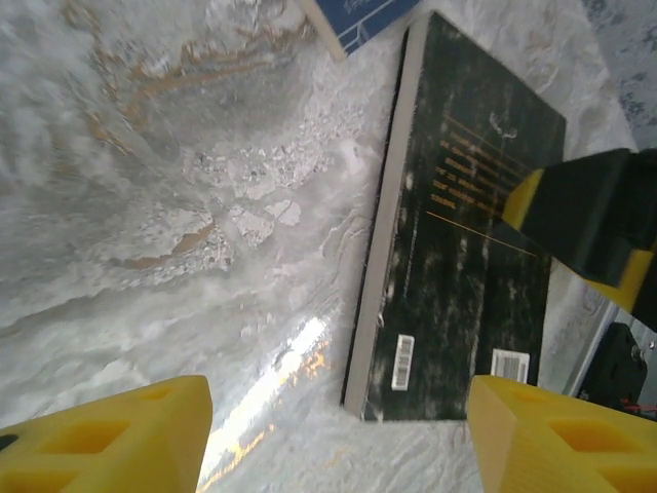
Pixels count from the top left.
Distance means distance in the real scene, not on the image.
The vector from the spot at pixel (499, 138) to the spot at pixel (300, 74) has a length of 12.4 cm.
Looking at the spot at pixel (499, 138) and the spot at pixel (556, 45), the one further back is the spot at pixel (556, 45).
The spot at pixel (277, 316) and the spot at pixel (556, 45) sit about 30.3 cm from each other.
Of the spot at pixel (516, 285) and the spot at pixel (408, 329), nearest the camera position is the spot at pixel (408, 329).
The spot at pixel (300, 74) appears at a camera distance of 18.9 cm.
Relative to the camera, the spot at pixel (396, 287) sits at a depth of 19.2 cm.
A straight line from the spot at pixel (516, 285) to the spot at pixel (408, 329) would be 9.2 cm long.
